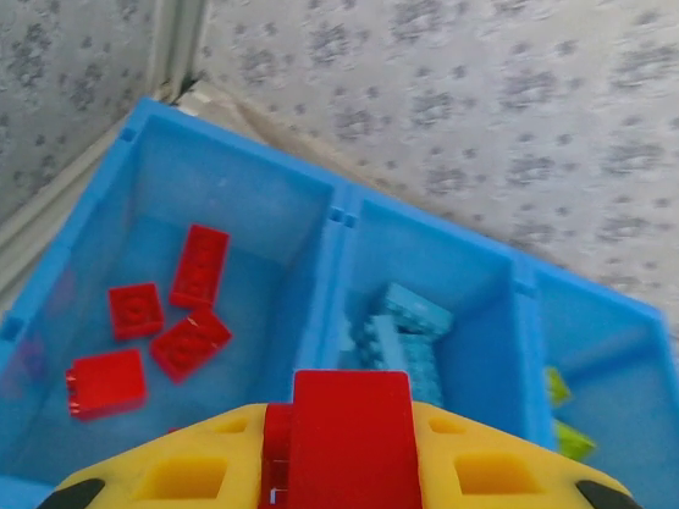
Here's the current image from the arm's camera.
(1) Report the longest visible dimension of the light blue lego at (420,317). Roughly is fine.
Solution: About 62 mm.
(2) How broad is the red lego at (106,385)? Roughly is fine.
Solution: I'd estimate 43 mm.
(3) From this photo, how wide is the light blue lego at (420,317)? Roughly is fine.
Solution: It measures about 33 mm.
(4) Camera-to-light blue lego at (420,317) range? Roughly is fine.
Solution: Looks like 409 mm.
